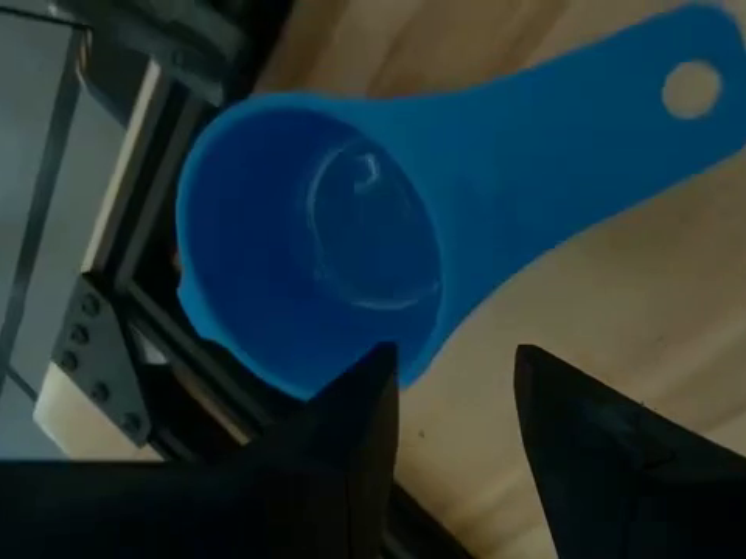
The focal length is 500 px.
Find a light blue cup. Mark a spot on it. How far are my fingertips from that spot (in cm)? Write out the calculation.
Where the fingertips would meet: pixel (468, 372), depth ≈ 11.0 cm
Light blue cup: pixel (367, 208), depth ≈ 15.9 cm
Forward = object depth − fingertip depth = 15.9 − 11.0 = 4.9 cm
Right of the fingertips ≈ -2.7 cm
Down from the fingertips ≈ -4.3 cm
Total distance = √(forward² + right² + down²) = √(4.9² + (-2.7)² + (-4.3)²) = 7.1 cm
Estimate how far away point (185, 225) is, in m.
0.129
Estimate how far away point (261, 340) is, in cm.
14.7
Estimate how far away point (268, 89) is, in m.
0.160
